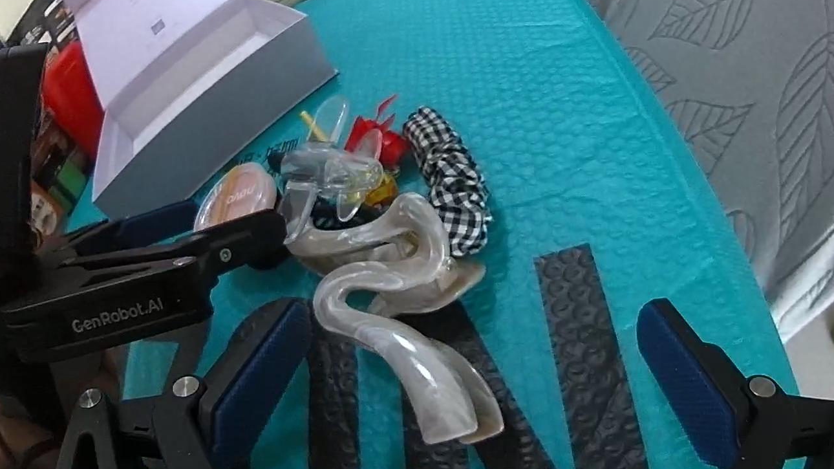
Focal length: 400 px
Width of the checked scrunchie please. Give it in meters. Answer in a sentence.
It measures about 0.022 m.
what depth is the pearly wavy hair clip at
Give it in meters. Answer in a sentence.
It's about 0.115 m away.
